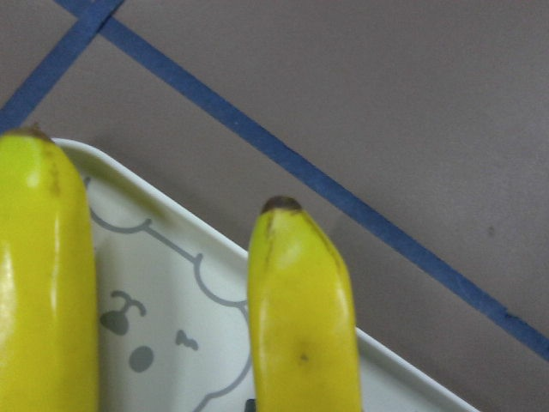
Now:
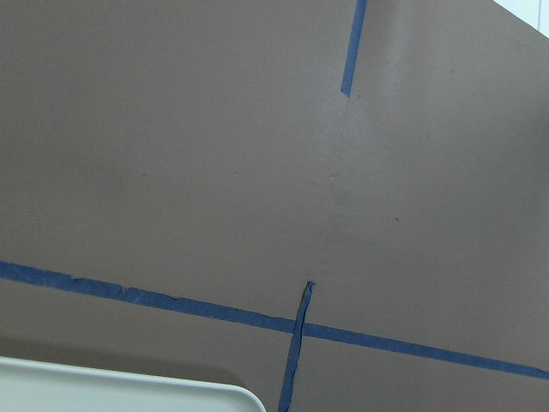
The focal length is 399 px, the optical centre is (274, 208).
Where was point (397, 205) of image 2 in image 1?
out of view
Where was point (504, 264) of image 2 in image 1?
out of view
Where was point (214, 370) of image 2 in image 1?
out of view
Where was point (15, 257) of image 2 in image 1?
[466, 266]
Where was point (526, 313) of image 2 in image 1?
out of view
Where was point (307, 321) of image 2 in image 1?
out of view
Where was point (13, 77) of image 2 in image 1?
[513, 55]
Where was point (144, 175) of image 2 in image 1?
out of view
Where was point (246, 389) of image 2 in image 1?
out of view
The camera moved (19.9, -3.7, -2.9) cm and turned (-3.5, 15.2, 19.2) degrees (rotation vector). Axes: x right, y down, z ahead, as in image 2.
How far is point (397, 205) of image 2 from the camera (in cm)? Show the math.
Same point in image 1: out of view, so can't triangulate
Depth ~ 36.5 cm
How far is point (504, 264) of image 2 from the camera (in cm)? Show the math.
Same point in image 1: out of view, so can't triangulate
Depth ~ 41.4 cm
